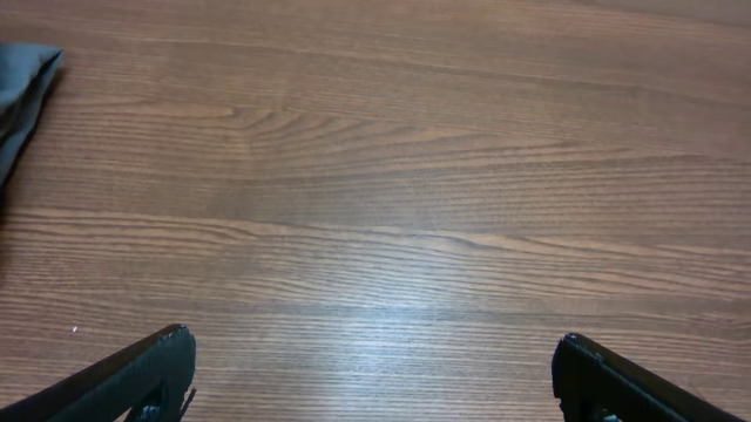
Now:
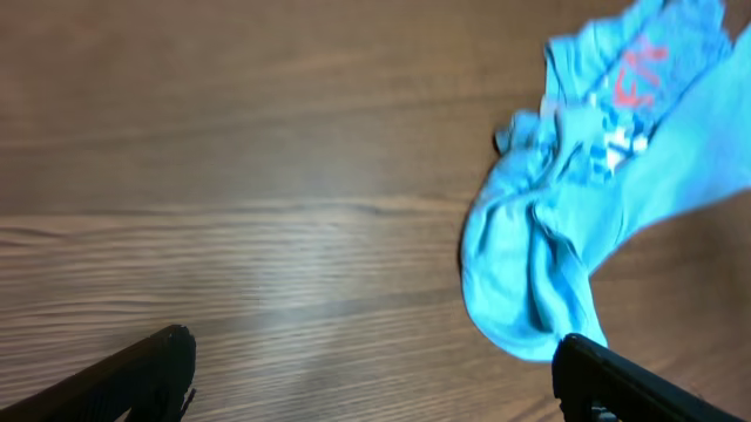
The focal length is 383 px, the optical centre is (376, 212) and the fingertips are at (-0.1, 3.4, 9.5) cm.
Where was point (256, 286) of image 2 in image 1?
[376, 287]
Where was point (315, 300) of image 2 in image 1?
[418, 304]
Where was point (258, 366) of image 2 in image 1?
[373, 346]
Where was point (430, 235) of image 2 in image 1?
[514, 268]
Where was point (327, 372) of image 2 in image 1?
[425, 362]
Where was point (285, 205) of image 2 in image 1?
[401, 232]
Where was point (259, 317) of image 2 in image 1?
[376, 309]
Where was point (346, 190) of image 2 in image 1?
[446, 225]
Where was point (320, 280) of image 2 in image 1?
[423, 290]
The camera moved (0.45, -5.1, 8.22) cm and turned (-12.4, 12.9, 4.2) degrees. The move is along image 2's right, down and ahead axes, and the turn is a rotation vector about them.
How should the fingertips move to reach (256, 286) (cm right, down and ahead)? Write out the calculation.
Same point in image 1: (376, 287)
Lens distortion: small
With the camera's turn undone = (376, 287) rotated by (12.4, -12.9, -4.2) degrees = (291, 207)
Shift in y = 207 - 286 = -79 px
Pixels from centre = 207 - 212 = -5 px
Depth = (focal length * move down - pixels from centre * move ahead) / shift = (383 * (-5.1) - (-5) * 8.22) / (-79) = (-1953.3 - (-41.1)) / (-79) = -1912.2 / (-79) = 24.2 cm
Right of the camera = (x - centre x) * depth / focal length = (256 - 376) * 24.2 / 383 = -7.6 cm
Down from the camera = (y - centre y) * depth / focal length = (286 - 212) * 24.2 / 383 = 4.7 cm
From the fingertips = (right, down, depth) - fingertips = (-7.6, 4.7, 24.2) - (-0.1, 3.4, 9.5) = (-7.5, 1.3, 14.7) cm
Between the fingers? no
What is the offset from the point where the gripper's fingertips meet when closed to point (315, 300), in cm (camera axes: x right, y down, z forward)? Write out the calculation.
Same point in image 1: (418, 304)
Lens distortion: small
With the camera's turn undone = (418, 304) rotated by (12.4, -12.9, -4.2) degrees = (335, 219)
Shift in y = 219 - 300 = -81 px
Pixels from centre = 219 - 212 = 7 px
Depth = (focal length * move down - pixels from centre * move ahead) / shift = (383 * (-5.1) - 7 * 8.22) / (-81) = (-1953.3 - 57.54) / (-81) = -2010.84 / (-81) = 24.8 cm
Right of the camera = (x - centre x) * depth / focal length = (315 - 376) * 24.8 / 383 = -3.9 cm
Down from the camera = (y - centre y) * depth / focal length = (300 - 212) * 24.8 / 383 = 5.7 cm
From the fingertips = (right, down, depth) - fingertips = (-3.9, 5.7, 24.8) - (-0.1, 3.4, 9.5) = (-3.8, 2.3, 15.3) cm
Between the fingers? no
